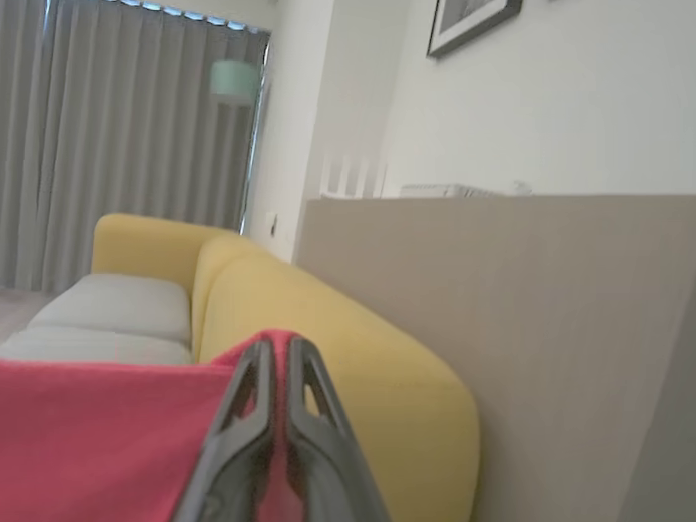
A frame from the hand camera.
Estimate the distance that separates point (446, 133) and point (238, 203). [m] Round it. Return JSON.
Answer:
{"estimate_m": 2.5}
Now determine: point (270, 172) or point (686, 149), which is farther from the camera? Return JSON.
Answer:
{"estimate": "point (270, 172)"}
Can you tell if point (238, 203) is closer to the camera than point (446, 133)? Return JSON.
Answer:
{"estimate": false}
